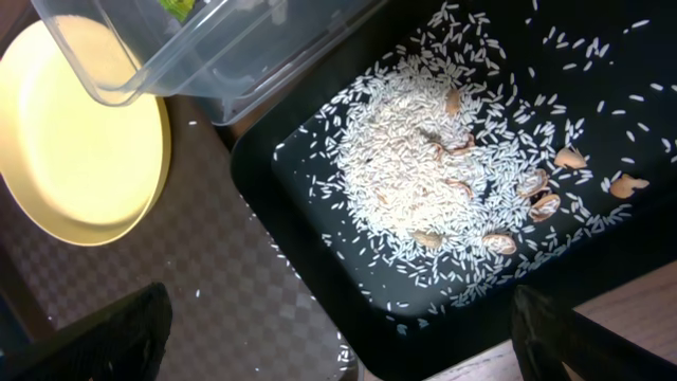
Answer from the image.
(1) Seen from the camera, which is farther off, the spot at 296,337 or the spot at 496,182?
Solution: Depth comparison of the spot at 296,337 and the spot at 496,182: the farther is the spot at 296,337.
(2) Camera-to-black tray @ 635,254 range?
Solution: The scene depth at the black tray @ 635,254 is 178 mm.
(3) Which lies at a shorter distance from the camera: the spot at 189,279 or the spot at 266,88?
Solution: Weighing the spot at 189,279 against the spot at 266,88 for camera distance, the nearer is the spot at 266,88.
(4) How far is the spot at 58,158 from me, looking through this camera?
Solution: In camera coordinates, the spot at 58,158 has a depth of 309 mm.
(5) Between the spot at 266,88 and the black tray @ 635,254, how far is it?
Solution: The black tray @ 635,254 and the spot at 266,88 sit about 241 mm from each other.
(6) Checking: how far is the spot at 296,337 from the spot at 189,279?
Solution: Taking depth into account, the spot at 296,337 and the spot at 189,279 are 103 mm apart.
